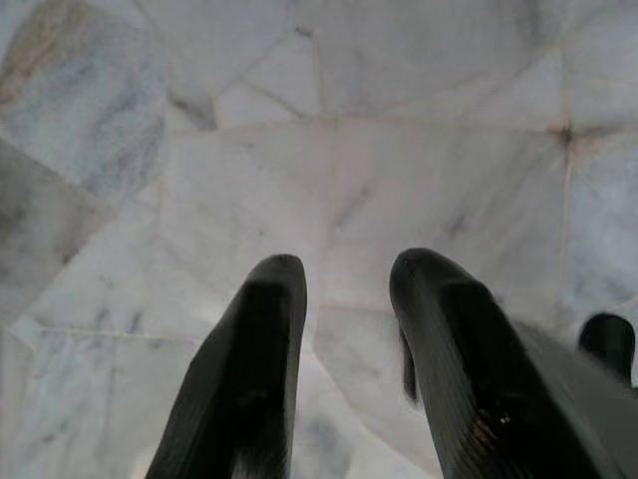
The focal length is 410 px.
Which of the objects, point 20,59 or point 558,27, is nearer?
point 558,27

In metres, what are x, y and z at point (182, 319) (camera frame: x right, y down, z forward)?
(-0.257, 0.148, 0.754)

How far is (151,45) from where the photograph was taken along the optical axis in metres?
0.804

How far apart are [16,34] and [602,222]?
1193mm

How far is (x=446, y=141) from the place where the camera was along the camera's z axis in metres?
0.668

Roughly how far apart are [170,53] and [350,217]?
479mm

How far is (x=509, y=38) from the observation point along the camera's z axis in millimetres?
655

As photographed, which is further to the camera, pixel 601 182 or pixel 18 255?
pixel 18 255

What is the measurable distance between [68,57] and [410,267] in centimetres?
101.9

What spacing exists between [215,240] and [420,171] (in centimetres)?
38.0

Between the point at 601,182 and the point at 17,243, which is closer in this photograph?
the point at 601,182

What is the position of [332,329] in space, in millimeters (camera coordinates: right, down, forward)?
(18, 154, 697)

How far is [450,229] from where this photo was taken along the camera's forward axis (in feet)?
2.176

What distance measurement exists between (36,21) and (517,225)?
1.048m

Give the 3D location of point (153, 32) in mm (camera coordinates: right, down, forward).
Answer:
(-335, -411, 807)

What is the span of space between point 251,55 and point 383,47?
0.238 metres

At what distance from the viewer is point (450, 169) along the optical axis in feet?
2.182

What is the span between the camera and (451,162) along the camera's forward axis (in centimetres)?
66.5

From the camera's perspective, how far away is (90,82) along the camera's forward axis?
836mm

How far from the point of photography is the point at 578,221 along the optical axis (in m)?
0.630

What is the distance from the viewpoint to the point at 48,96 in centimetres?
85.7
